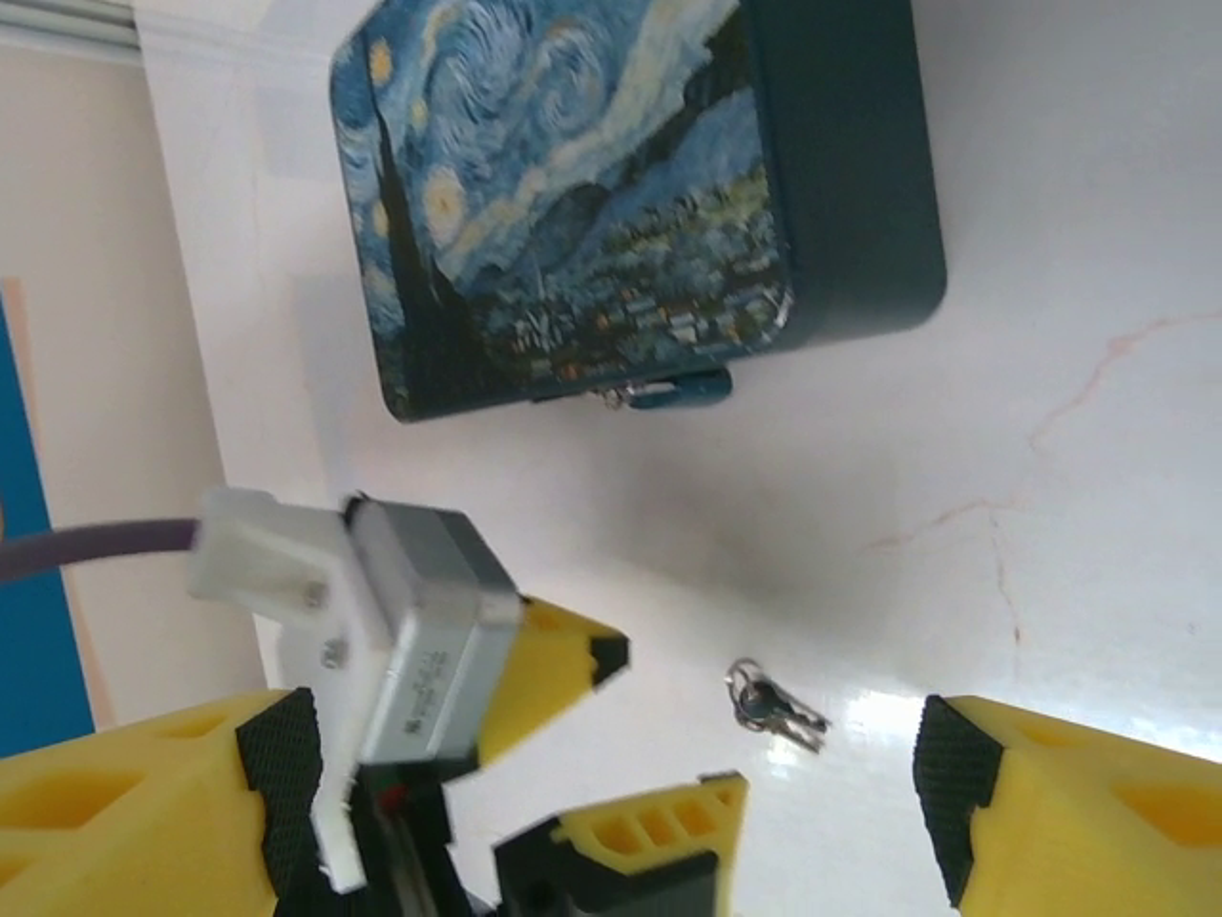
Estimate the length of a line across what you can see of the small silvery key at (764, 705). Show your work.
Actual span ≈ 3.9 cm
Opposite edges: (726, 675), (818, 749)
Span in pixels = √((818 − 726)² + (749 − 675)²) = 118 px
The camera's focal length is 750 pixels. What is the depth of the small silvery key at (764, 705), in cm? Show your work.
Distance from the camera = focal length × actual span ÷ span in pixels = 750 × 3.9 ÷ 118 = 24.8 cm
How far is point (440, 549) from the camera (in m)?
0.157
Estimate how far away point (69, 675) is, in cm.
65.1
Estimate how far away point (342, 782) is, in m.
0.163
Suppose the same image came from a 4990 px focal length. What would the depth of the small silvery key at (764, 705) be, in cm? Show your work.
Distance from the camera = focal length × actual span ÷ span in pixels = 4990 × 3.9 ÷ 118 = 164.9 cm
